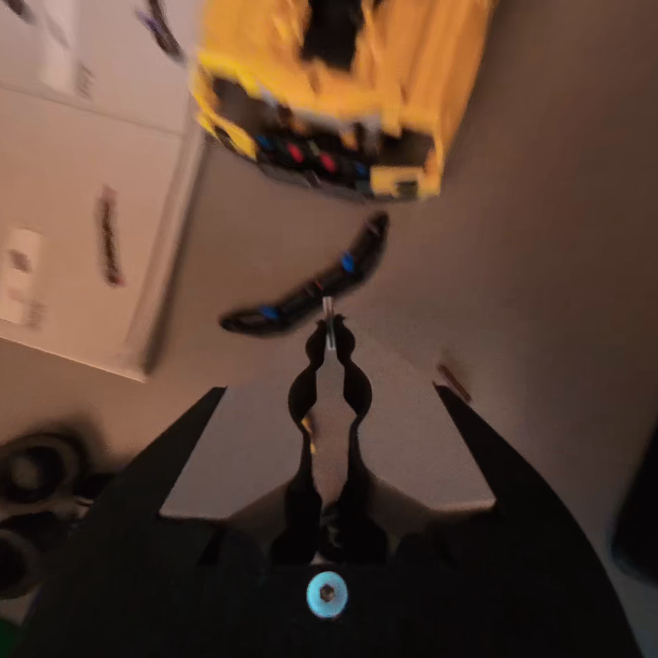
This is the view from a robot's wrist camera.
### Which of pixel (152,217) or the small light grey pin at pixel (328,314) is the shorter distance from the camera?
The small light grey pin at pixel (328,314)

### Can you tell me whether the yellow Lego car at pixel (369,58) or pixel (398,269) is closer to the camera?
The yellow Lego car at pixel (369,58)

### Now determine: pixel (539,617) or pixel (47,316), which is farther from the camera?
Pixel (47,316)

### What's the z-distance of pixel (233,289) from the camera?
20.2 cm

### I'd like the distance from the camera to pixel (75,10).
19.7 cm

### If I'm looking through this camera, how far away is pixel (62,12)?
19.8 cm

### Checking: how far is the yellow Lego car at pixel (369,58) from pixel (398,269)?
9.1 cm

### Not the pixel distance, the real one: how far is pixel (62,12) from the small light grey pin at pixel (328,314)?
21.9 cm

